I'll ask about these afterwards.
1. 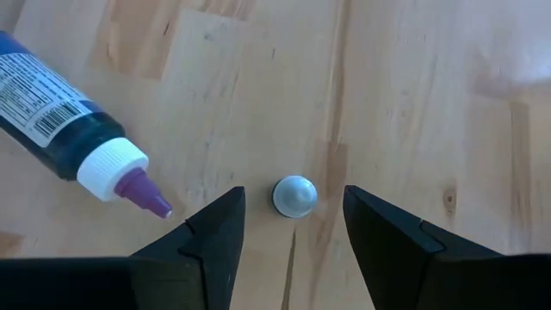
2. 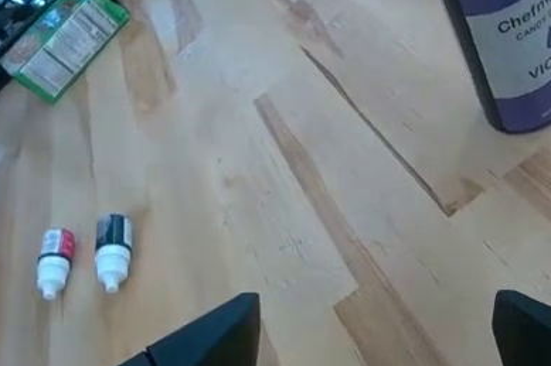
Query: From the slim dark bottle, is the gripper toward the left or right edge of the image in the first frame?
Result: right
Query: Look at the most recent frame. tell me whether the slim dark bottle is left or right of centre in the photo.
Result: right
